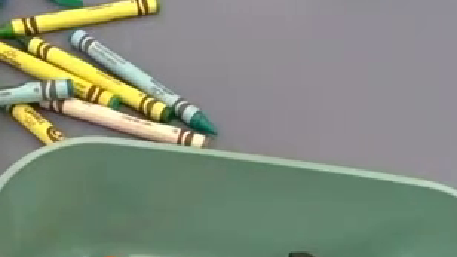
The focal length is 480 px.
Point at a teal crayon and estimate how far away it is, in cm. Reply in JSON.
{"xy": [83, 40], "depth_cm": 23.8}
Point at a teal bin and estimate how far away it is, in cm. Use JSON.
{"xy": [156, 204], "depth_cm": 16.1}
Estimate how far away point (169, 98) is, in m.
0.225
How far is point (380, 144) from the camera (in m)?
0.236
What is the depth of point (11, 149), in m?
0.208
